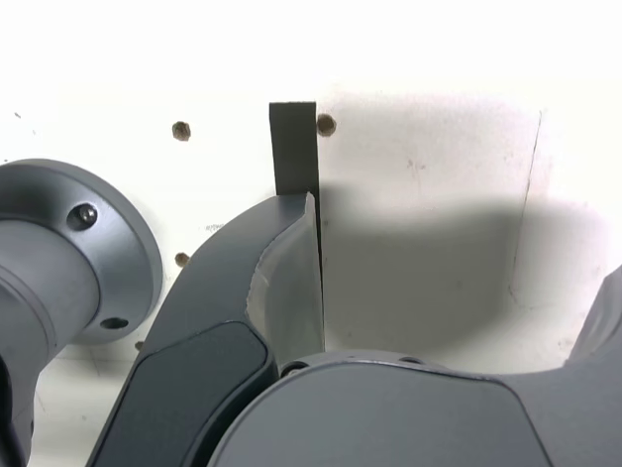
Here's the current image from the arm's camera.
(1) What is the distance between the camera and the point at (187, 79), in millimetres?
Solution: 162 mm.
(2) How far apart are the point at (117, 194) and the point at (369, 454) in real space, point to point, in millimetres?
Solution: 175 mm.
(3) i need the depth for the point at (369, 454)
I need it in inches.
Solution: 2.0 in.
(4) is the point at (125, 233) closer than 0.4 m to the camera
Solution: Yes.
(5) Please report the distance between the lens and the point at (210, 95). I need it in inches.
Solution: 6.4 in.
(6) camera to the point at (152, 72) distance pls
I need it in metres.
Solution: 0.162 m.
